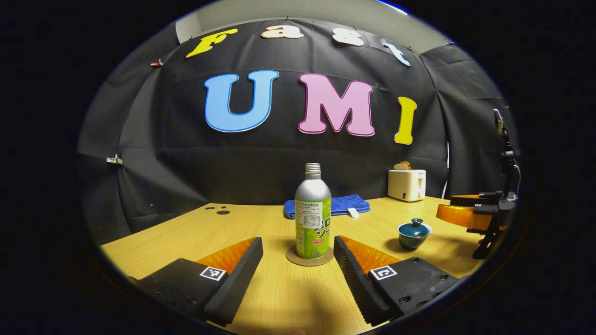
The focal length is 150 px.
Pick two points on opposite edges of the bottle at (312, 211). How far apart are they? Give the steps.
Real span ≈ 5.4 cm
Edge pixels: (295, 211), (330, 211)
Apparent span = 330 - 295 = 35 px
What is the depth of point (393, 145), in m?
0.599
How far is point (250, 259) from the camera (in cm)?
10.2
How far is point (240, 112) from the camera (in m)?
0.489
